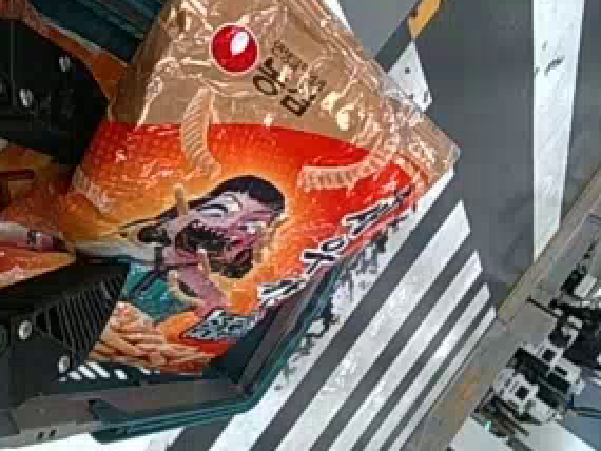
<question>What's the camera depth reading for the snack bag at (245, 152)? A rough figure will do.</question>
<answer>0.2 meters</answer>
<question>The spot at (521, 283) is how far from the camera? A rough figure will do.</question>
<answer>5.9 meters</answer>
<question>Let me check the distance from the snack bag at (245, 152) to the spot at (357, 327). A rough figure will do.</question>
<answer>2.8 meters</answer>
